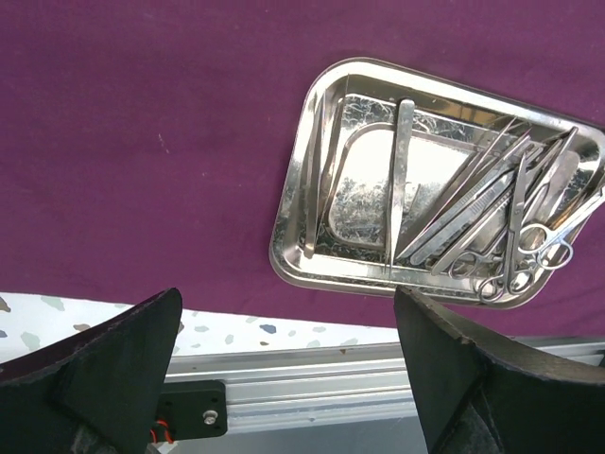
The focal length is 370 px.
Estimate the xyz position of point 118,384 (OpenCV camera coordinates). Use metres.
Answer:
(-0.050, 0.040, 0.095)

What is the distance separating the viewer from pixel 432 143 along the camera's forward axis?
0.256 meters

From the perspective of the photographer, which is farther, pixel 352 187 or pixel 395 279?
pixel 395 279

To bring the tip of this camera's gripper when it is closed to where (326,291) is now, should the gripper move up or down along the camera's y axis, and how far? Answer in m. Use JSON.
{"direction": "down", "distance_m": 0.027}

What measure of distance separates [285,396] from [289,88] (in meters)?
0.284

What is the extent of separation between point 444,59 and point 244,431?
374 millimetres

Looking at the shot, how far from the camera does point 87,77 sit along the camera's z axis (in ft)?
0.679

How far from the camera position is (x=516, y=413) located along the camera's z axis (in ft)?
0.215

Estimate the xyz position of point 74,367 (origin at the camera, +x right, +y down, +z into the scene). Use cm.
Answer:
(-5.0, 2.9, 7.7)

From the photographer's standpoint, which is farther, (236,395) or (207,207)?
(236,395)

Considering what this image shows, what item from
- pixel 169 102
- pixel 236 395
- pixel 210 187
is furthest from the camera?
pixel 236 395

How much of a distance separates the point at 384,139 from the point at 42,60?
20.6cm

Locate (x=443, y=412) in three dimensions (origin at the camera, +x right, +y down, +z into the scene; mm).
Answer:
(36, 49, 98)

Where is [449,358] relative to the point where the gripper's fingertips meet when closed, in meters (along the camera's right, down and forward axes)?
(0.044, 0.009, -0.054)

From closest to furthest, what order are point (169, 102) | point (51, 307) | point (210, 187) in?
point (169, 102) < point (210, 187) < point (51, 307)

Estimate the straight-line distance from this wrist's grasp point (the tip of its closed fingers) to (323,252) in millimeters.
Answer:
140

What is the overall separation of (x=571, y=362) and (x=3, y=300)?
0.339 m

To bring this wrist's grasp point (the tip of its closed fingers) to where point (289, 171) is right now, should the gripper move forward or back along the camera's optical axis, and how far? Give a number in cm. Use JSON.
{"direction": "forward", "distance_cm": 10.3}

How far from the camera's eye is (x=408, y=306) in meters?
0.128

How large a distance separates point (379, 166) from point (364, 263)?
0.081m

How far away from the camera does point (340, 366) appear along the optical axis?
13.84 inches

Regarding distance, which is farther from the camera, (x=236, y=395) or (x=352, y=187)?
(x=236, y=395)

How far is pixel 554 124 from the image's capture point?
26.3 centimetres

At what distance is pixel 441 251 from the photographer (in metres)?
0.302

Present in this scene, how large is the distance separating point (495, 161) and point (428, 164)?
53 mm

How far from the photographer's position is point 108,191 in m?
0.239

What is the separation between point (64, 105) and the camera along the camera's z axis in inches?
8.34
